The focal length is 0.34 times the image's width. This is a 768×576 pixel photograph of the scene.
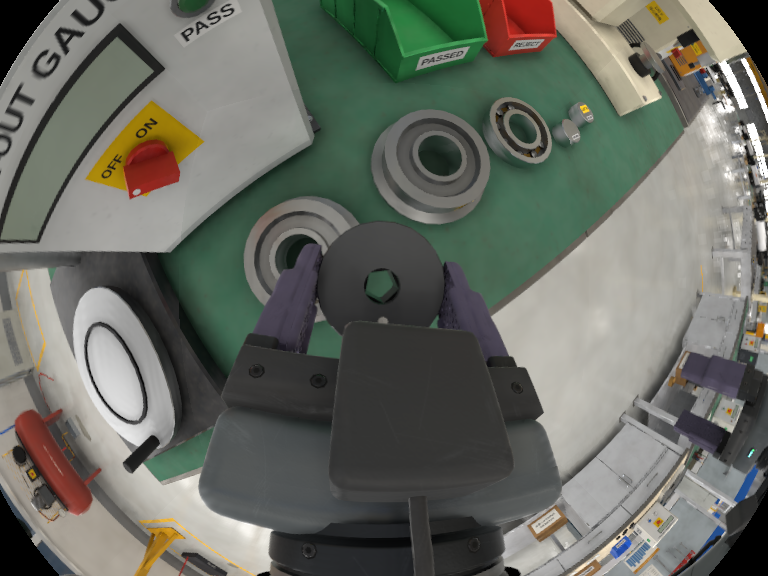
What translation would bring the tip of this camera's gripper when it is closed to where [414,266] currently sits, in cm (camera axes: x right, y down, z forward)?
(1.8, -0.2, -1.6)

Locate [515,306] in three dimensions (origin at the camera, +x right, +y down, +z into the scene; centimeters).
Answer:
(68.9, 9.7, 125.1)

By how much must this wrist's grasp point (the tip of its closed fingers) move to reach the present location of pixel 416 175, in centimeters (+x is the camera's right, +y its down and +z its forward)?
(3.8, -11.4, 11.1)

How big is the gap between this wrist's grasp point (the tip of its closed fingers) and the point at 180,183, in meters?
0.202

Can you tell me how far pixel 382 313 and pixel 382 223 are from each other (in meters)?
0.049

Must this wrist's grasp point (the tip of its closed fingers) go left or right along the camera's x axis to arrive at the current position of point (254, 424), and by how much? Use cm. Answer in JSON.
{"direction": "left", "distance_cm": 2.9}

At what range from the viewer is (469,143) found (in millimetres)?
269

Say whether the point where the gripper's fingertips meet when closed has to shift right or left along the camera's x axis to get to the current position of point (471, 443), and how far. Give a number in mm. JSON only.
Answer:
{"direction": "right", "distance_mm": 16}

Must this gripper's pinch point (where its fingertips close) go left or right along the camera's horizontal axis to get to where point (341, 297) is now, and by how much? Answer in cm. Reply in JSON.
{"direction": "left", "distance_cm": 2.1}

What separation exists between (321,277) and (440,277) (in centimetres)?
6.5

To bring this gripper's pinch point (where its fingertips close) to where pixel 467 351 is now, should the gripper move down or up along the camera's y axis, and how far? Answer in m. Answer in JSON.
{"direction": "down", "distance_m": 0.023}

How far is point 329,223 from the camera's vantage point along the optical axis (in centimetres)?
26.1

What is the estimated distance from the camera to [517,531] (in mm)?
1291

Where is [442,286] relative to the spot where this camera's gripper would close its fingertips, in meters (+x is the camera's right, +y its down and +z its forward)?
(0.035, 0.009, -0.013)

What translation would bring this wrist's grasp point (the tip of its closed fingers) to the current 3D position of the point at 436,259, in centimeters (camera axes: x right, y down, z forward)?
(3.1, -0.6, -1.5)

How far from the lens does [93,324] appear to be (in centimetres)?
21.0

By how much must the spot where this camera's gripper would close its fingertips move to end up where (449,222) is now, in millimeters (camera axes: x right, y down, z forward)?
(82, -70, 148)

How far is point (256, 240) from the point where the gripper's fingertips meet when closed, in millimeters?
166

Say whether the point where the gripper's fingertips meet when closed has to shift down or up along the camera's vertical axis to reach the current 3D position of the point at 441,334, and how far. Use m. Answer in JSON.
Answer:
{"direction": "down", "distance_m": 0.020}

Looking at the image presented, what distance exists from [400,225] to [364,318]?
0.054m
